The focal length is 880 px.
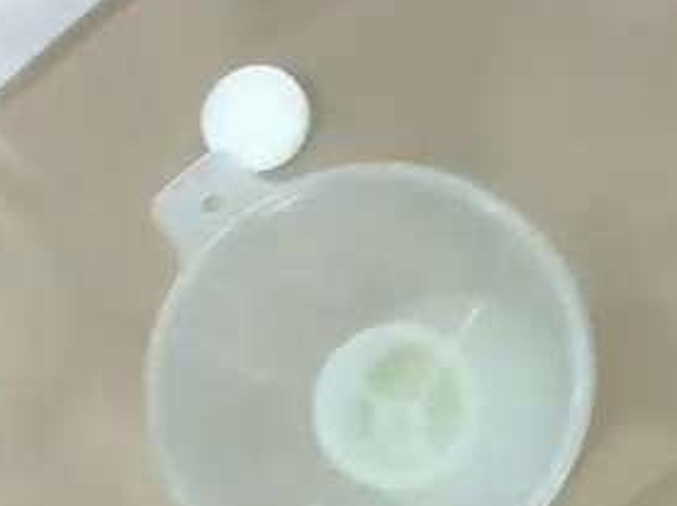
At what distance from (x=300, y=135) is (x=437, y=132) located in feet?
0.219

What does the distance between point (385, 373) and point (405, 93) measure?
0.728 ft

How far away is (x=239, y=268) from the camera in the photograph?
0.215 m

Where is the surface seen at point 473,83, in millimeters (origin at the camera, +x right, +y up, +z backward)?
(65, 83, -423)

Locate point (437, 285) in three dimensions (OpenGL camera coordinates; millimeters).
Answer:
(25, -8, -228)

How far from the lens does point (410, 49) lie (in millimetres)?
435

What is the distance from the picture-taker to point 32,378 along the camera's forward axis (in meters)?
0.458

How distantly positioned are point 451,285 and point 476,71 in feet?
0.739

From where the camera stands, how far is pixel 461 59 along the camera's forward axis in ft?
1.402

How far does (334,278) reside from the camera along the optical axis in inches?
9.01

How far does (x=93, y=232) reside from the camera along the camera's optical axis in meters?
0.462

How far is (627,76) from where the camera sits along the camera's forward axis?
0.405m

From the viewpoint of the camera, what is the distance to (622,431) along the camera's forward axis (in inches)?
14.88

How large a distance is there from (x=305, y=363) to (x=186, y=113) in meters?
0.256

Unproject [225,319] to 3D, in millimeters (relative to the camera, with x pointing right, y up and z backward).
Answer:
(-28, -16, -216)

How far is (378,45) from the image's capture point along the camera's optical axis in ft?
1.442

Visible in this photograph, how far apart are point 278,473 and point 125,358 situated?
0.244 meters

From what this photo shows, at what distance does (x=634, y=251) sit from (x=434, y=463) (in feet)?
0.658
